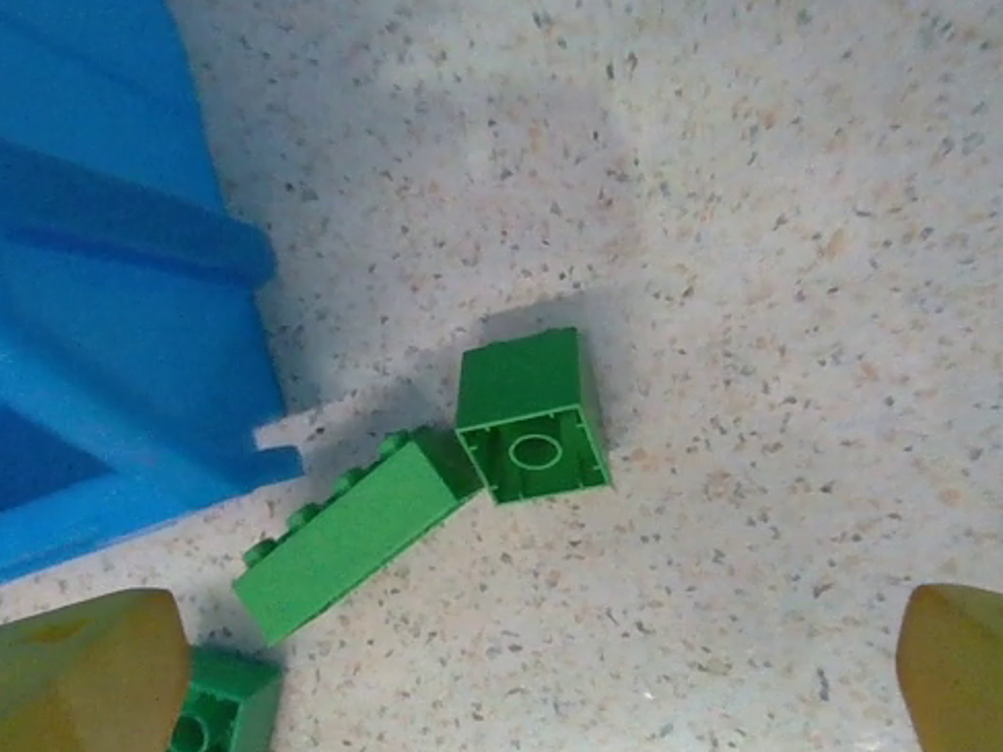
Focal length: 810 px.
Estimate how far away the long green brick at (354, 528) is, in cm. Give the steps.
Actual size ≈ 2.0 cm
Edge pixels: (332, 500), (382, 565)
Apparent size = √((382 - 332)² + (565 - 500)²) = 82 px
Distance = focal length · actual size / apparent size = 810 · 2.0 / 82 = 19.8 cm
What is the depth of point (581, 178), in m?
0.223
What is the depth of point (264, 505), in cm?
23.8
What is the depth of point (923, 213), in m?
0.204
